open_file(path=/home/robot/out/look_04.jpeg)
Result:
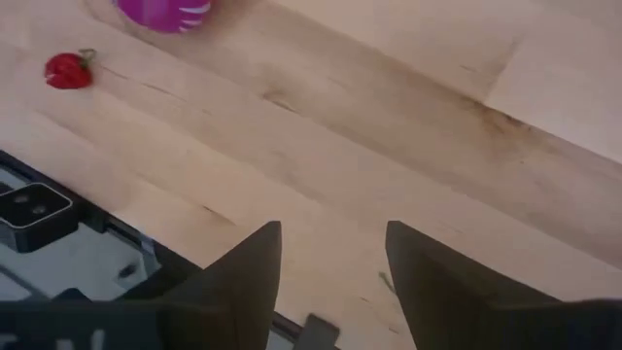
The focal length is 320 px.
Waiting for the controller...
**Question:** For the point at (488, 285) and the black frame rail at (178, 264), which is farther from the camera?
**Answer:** black frame rail at (178, 264)

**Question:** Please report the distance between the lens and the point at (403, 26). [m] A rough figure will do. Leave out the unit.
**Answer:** 0.15

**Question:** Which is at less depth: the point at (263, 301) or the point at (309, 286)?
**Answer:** point at (263, 301)

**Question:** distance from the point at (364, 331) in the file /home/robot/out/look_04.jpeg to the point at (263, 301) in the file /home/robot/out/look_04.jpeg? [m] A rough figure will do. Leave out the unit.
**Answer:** 0.18

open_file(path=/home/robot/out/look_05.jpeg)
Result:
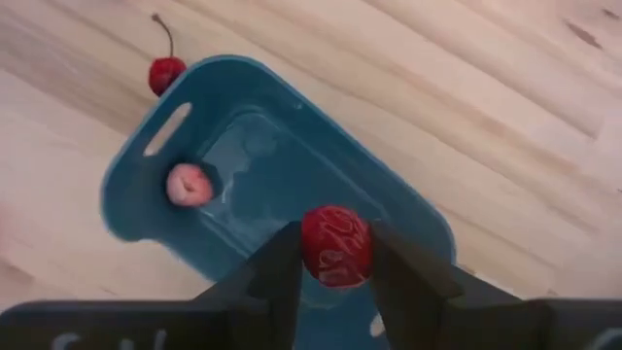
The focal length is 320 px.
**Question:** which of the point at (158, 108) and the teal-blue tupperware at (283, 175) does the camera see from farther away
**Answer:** teal-blue tupperware at (283, 175)

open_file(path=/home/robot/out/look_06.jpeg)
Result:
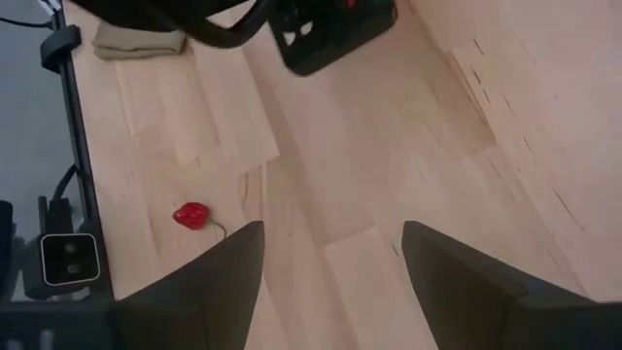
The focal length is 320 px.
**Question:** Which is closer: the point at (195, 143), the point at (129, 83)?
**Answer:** point at (195, 143)

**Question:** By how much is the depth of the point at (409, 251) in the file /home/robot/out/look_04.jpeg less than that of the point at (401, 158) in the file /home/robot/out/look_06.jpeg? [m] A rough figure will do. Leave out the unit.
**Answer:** 0.13

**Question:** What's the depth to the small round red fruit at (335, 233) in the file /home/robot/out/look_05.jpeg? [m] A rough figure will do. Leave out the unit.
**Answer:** 0.09

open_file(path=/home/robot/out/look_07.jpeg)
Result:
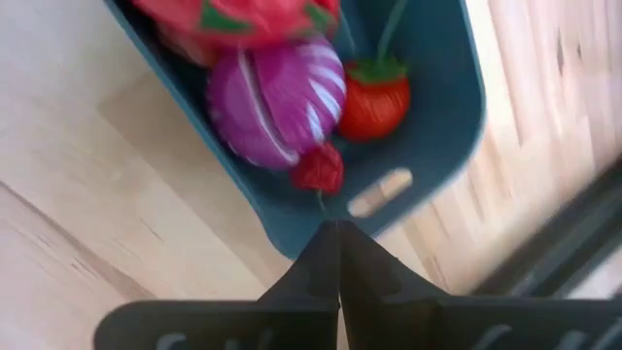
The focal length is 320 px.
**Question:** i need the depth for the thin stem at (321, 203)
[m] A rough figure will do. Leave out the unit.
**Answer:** 0.14

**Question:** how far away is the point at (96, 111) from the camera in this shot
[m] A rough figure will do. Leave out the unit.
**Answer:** 0.13

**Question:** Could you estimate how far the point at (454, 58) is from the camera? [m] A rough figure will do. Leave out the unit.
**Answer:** 0.12

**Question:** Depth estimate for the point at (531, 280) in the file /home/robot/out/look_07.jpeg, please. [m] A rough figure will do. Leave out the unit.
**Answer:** 0.27

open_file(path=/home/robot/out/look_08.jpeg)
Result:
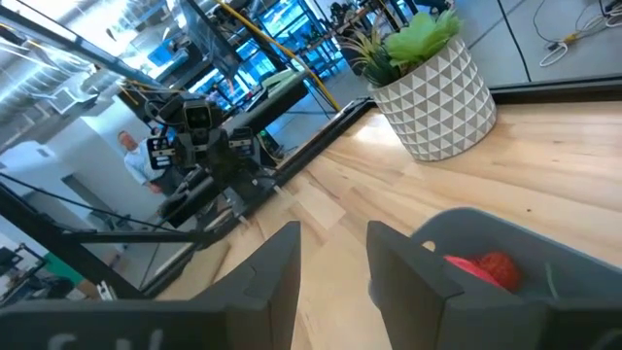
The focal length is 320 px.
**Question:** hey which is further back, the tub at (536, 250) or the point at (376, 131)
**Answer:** point at (376, 131)

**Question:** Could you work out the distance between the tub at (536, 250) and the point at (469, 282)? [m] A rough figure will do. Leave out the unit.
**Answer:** 0.17

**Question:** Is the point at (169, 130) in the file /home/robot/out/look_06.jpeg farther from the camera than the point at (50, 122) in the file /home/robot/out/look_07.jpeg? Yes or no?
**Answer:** Yes

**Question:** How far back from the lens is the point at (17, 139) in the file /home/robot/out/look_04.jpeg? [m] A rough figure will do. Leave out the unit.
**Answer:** 0.28

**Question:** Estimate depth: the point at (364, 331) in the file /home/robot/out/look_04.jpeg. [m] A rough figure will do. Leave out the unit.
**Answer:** 0.23

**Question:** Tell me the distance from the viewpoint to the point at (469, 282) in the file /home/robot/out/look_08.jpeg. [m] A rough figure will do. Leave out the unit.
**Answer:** 0.06

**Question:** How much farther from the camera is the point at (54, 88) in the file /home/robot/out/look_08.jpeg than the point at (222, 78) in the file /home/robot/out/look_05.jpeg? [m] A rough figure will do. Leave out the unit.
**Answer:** 4.16

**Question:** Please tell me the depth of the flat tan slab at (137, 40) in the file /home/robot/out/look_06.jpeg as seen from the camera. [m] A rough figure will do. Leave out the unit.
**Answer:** 0.31

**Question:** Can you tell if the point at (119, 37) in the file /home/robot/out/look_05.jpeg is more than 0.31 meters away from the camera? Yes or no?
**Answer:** No

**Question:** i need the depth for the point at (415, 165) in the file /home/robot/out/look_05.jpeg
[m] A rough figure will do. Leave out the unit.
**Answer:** 0.20

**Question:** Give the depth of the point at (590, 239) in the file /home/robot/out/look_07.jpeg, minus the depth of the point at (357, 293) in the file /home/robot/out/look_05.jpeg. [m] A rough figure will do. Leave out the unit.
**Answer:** 0.09

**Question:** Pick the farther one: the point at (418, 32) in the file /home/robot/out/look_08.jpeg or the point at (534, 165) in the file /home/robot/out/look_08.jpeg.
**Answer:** point at (418, 32) in the file /home/robot/out/look_08.jpeg

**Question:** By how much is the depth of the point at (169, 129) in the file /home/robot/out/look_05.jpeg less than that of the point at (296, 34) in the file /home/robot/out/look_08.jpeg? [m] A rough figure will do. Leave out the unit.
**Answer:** 4.52

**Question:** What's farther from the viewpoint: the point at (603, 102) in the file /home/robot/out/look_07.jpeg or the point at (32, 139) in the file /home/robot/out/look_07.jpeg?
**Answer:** point at (603, 102) in the file /home/robot/out/look_07.jpeg

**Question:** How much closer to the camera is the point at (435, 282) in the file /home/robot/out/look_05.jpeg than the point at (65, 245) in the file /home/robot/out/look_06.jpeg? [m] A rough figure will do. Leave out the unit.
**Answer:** 0.20

